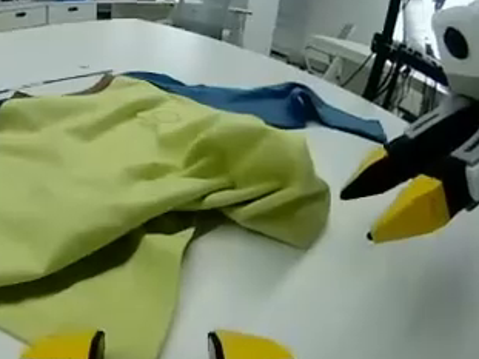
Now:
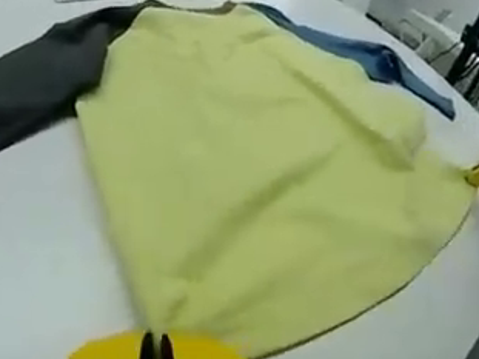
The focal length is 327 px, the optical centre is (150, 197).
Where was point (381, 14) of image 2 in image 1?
[285, 47]
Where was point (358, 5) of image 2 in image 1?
[259, 46]
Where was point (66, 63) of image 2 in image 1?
out of view
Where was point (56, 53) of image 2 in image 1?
out of view
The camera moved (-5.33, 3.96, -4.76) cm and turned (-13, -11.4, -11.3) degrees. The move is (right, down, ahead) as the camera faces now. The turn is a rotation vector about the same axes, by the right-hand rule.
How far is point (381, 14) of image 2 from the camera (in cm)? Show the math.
In image 1: (285, 47)
Lens distortion: too large to triangulate
Depth ~ 330.5 cm
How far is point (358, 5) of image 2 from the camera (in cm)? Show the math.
In image 1: (259, 46)
Lens distortion: too large to triangulate
Depth ~ 307.4 cm
